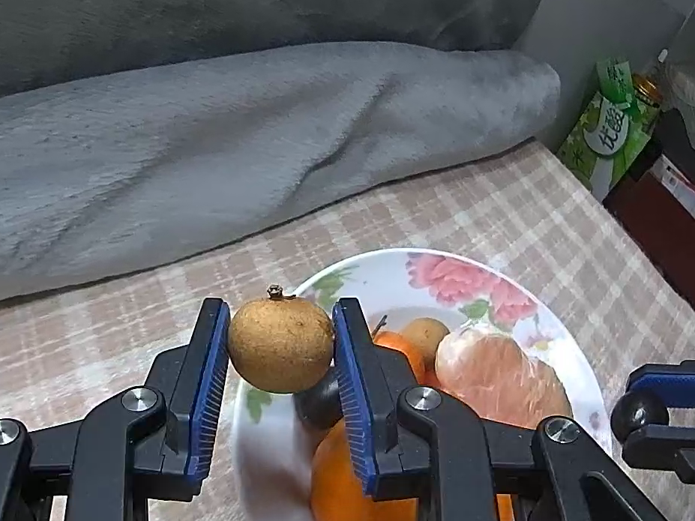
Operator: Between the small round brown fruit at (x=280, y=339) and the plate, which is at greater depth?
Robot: the plate
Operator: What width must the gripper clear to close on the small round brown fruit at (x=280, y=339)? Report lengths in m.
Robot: 0.027 m
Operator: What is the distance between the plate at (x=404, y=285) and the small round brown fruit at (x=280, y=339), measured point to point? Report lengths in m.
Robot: 0.116 m
